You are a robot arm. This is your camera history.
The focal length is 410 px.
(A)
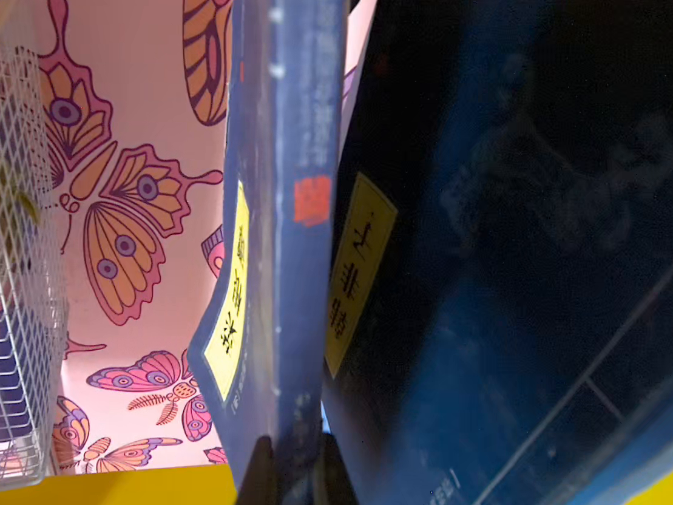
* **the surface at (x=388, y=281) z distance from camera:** 0.160 meters
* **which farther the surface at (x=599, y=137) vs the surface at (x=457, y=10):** the surface at (x=457, y=10)
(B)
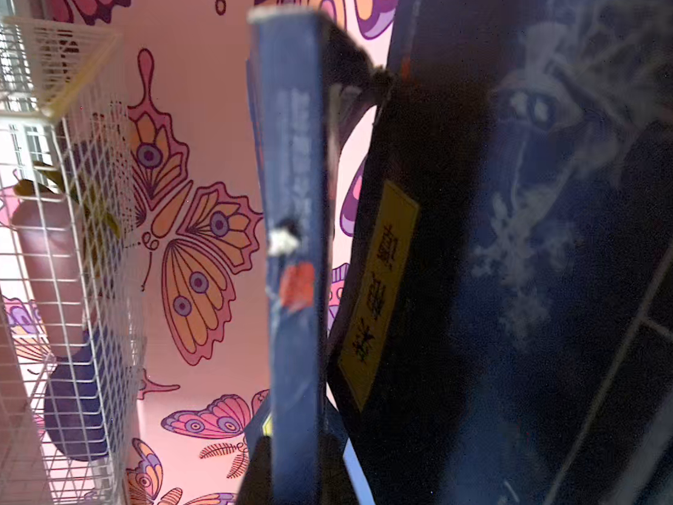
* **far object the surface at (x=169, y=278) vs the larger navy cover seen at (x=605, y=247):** the surface at (x=169, y=278)
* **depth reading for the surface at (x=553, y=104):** 0.094 meters
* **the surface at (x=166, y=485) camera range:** 0.606 meters
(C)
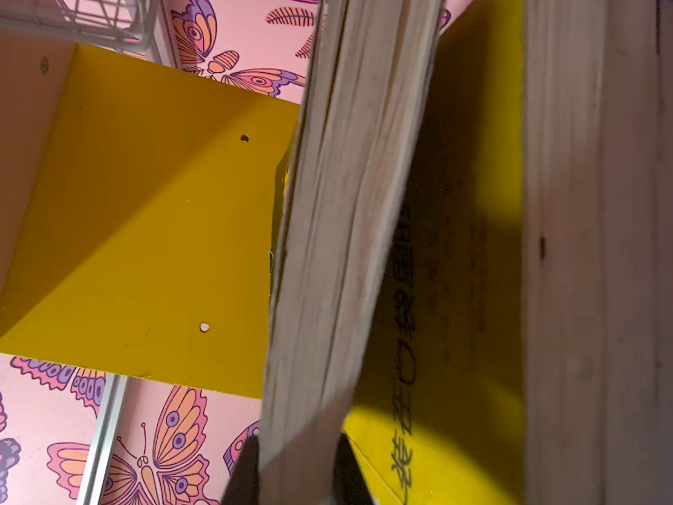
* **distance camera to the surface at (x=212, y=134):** 0.284 meters
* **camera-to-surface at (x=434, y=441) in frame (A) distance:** 0.136 meters
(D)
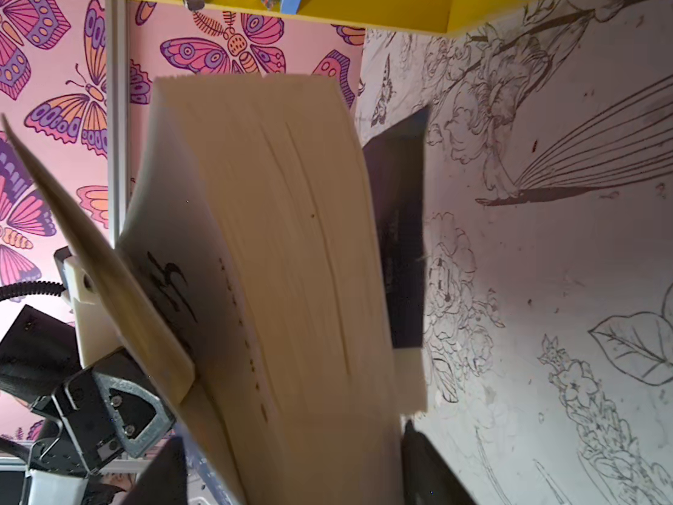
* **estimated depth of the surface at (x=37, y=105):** 0.620 meters
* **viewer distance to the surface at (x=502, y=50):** 0.275 meters
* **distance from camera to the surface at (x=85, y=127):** 0.642 meters
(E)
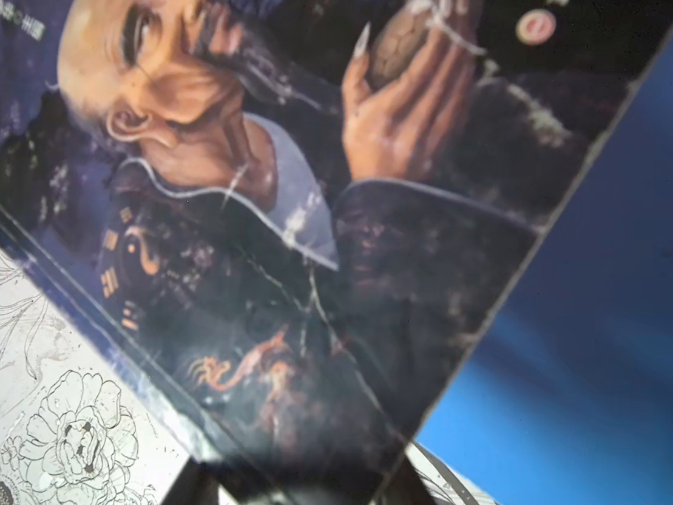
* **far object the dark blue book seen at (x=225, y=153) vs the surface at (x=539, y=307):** the surface at (x=539, y=307)
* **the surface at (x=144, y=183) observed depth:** 0.079 meters
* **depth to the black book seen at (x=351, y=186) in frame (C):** 0.080 meters
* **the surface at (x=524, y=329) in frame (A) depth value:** 0.108 meters
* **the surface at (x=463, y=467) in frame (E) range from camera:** 0.147 meters
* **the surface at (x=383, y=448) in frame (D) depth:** 0.094 meters
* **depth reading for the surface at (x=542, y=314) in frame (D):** 0.232 meters
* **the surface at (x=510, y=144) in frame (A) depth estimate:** 0.112 meters
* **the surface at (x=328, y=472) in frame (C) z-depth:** 0.083 meters
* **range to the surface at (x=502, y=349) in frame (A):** 0.113 meters
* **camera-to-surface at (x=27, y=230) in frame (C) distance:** 0.242 meters
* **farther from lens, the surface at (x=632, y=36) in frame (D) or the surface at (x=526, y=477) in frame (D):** the surface at (x=526, y=477) in frame (D)
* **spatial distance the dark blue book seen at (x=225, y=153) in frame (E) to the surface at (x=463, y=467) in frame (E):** 0.128 meters
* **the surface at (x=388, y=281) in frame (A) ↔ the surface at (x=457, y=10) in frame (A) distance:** 0.089 meters
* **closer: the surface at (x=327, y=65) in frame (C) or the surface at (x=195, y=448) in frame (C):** the surface at (x=327, y=65) in frame (C)
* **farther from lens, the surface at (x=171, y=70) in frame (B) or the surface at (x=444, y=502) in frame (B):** the surface at (x=171, y=70) in frame (B)
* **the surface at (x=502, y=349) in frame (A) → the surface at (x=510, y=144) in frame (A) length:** 0.050 meters
